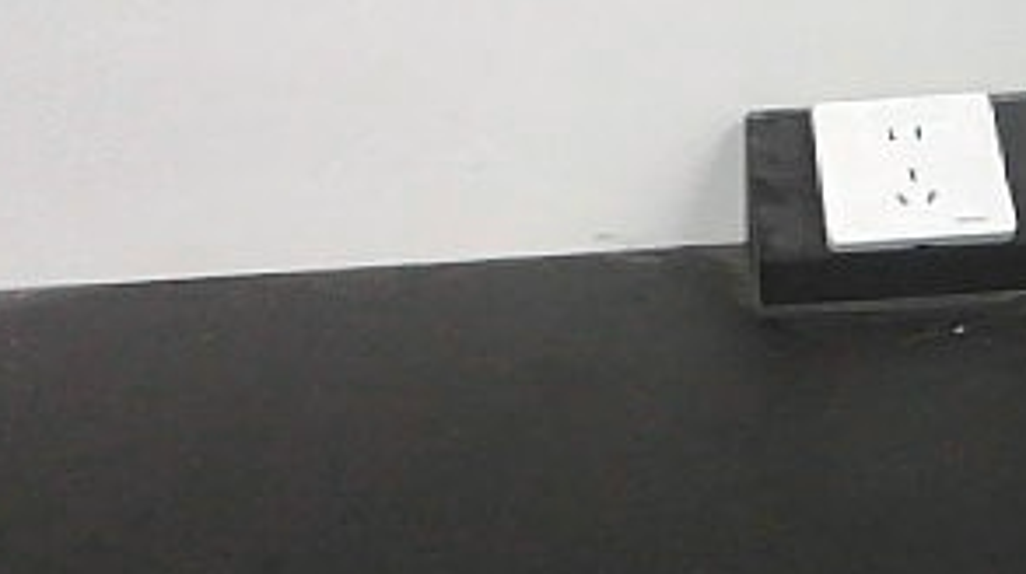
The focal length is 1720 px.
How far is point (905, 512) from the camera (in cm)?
60.9
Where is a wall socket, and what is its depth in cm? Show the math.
Pixel: (912, 166)
Edge pixels: (820, 178), (1002, 165)
Size in the image = √((1002 − 820)² + (178 − 165)²) = 182 px
Physical size ≈ 8.4 cm
Distance = focal length × physical size / size in the image = 1720 × 8.4 / 182 = 79.4 cm
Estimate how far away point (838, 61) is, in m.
0.835
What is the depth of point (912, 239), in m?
0.778
